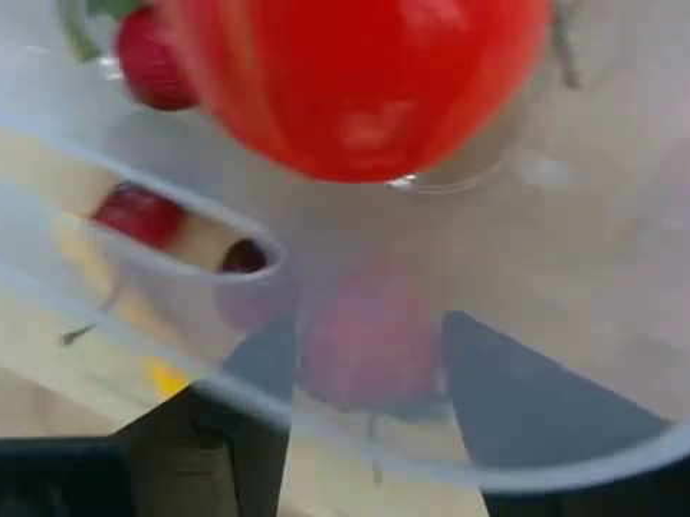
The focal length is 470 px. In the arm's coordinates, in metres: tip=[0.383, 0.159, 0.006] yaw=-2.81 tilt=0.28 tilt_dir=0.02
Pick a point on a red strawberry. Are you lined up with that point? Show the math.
Red strawberry: pixel (365, 338)
Where the gripper would land: (390, 314)
Gap right in the image ≈ -0.006 m
Gap up in the image ≈ -0.008 m
Image right, in the arm's axes = (cos(yaw), sin(yaw)) = (cos(-2.81), sin(-2.81)) = (-0.946, -0.326)
Image up, in the arm's axes = (-sin(yaw), cos(yaw)) = (0.326, -0.946)
Move = gap right * image right + gap up * image up = -0.006 * (-0.946, -0.326) + (-0.008) * (0.326, -0.946) = (0.003, 0.010) m
Goal = tip + move = (0.383, 0.159) + (0.003, 0.010) = (0.386, 0.169) m
Length of the move = sqrt(0.003^2 + 0.010^2) = 0.010 m
Lined up (within 0.02 m)? 0.010 < 0.02, so yes
